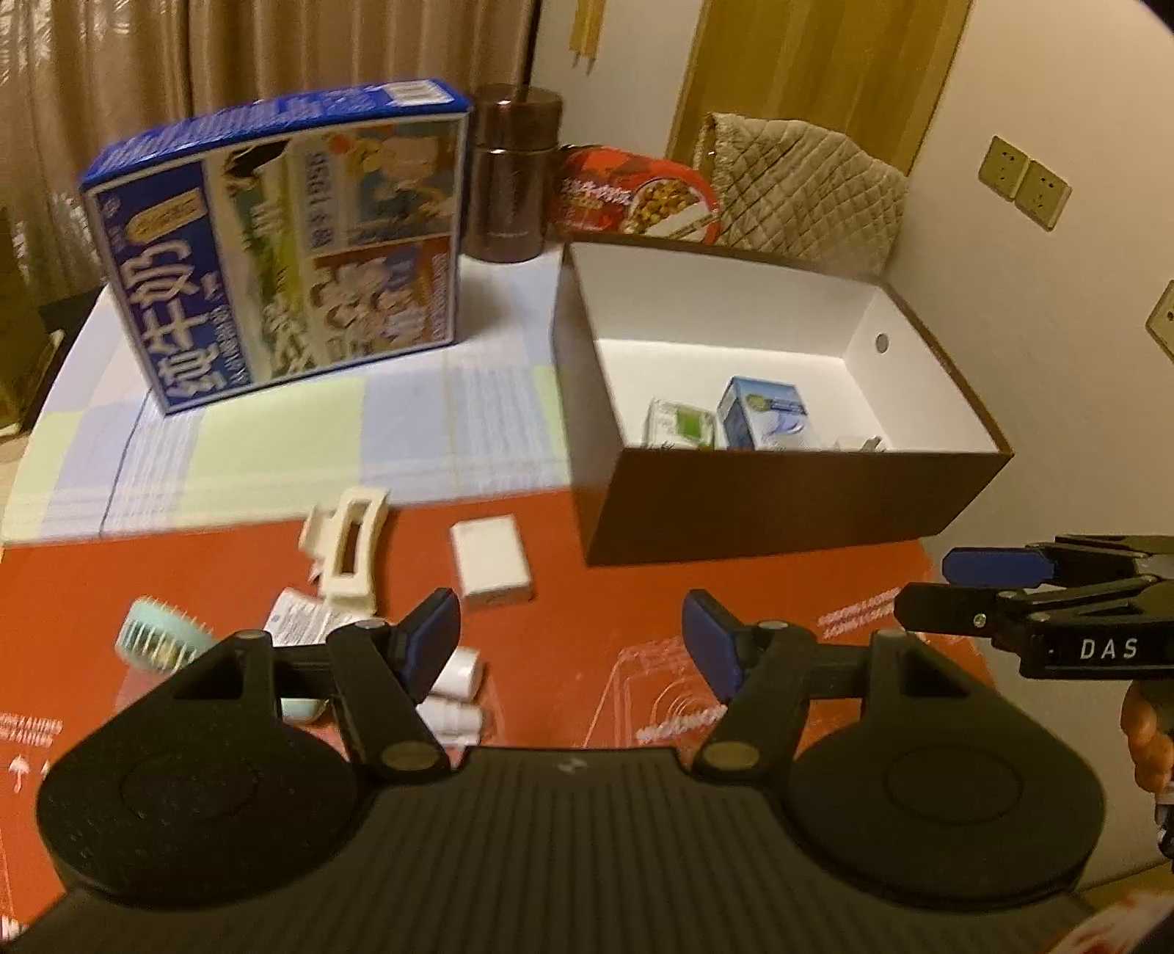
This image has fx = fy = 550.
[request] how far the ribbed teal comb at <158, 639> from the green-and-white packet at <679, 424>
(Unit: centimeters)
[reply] Best guess: 37.9 centimeters.
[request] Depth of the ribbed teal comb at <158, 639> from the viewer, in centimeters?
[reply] Maybe 21.8 centimeters.
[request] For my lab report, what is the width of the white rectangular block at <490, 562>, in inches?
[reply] I'd say 1.7 inches.
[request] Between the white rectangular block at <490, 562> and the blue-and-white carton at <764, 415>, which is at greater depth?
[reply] The blue-and-white carton, by depth.
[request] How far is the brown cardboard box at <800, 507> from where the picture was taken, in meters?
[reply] It's roughly 0.336 meters from the lens.
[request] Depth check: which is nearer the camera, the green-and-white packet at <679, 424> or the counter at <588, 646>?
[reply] The counter is closer to the camera.
